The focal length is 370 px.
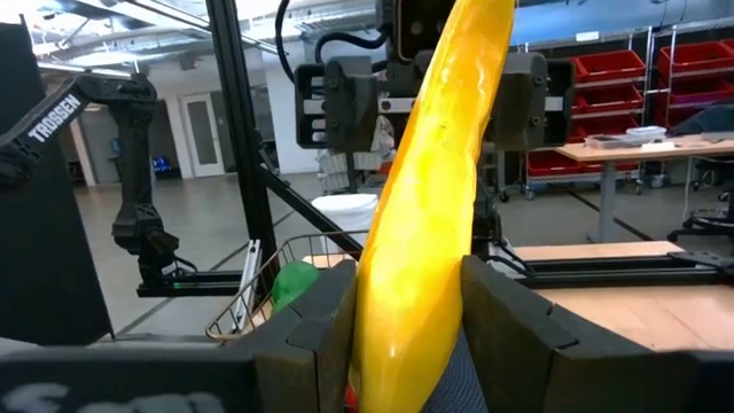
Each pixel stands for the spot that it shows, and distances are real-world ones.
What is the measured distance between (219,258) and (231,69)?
2919 mm

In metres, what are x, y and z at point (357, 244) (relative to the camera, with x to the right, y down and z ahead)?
(-0.019, 0.062, 0.628)

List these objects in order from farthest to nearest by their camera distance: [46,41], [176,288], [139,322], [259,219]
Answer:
[46,41] → [139,322] → [176,288] → [259,219]

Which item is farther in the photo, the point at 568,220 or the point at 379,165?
the point at 568,220

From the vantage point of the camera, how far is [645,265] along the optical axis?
58.6cm

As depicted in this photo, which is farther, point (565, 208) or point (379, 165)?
point (565, 208)

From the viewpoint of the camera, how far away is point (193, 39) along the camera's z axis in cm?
463.6

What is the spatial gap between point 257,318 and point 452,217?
54.8cm

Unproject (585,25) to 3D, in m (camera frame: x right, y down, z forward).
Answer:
(2.276, -1.914, 3.842)

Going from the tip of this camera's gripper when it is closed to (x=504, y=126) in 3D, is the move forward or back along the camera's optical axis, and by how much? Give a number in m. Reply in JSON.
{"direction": "forward", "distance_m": 0.102}

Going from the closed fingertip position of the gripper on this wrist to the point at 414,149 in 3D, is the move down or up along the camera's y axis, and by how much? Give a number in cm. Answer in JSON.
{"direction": "up", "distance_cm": 3.7}

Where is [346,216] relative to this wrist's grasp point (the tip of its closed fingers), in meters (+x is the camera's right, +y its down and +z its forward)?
(-0.138, 0.029, 2.087)

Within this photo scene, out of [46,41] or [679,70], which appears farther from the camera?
[46,41]

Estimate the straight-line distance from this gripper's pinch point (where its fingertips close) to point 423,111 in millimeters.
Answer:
54

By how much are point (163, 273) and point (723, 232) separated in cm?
332.7

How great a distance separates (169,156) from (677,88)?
19.549ft

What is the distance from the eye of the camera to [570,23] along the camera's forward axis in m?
3.87

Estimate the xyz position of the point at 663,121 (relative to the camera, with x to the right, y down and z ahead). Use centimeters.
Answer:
(294.9, -87.2, 365.8)

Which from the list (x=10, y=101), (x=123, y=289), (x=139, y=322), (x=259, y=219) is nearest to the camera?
(x=259, y=219)

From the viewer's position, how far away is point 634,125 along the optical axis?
143.22 inches

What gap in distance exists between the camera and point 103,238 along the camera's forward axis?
13.121 ft

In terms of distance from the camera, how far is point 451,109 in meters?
0.12

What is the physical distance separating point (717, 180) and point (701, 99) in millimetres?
1598

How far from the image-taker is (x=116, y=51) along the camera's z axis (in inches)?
176.30

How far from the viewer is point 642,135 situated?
2.23 metres

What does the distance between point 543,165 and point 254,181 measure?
3692mm

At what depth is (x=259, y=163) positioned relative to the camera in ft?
1.98
